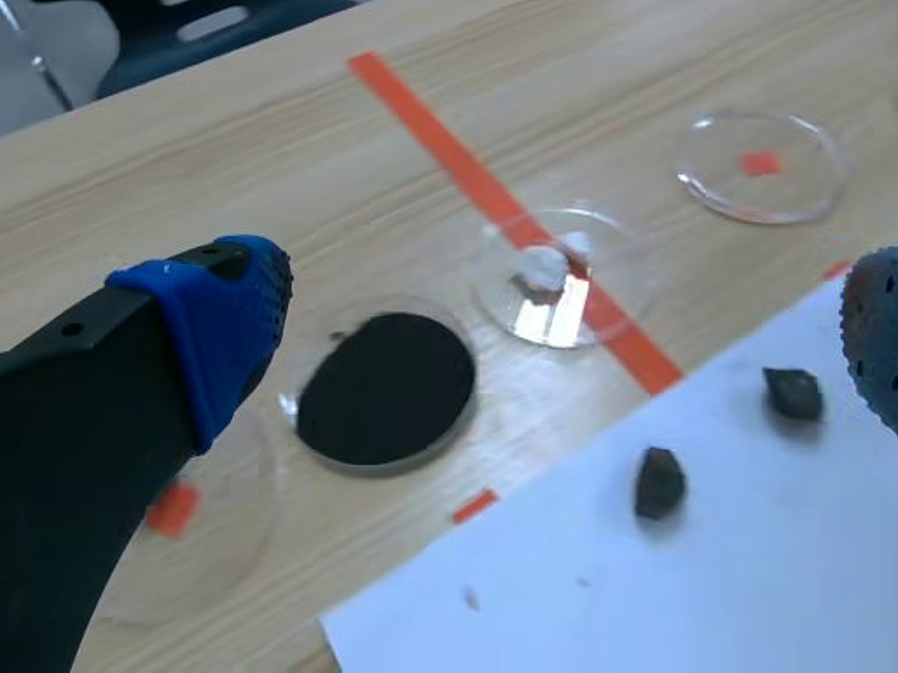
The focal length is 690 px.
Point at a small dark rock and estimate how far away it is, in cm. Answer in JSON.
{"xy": [663, 485], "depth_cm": 26.4}
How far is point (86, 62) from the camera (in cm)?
109.9
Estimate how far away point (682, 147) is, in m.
0.413
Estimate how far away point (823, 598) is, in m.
0.251
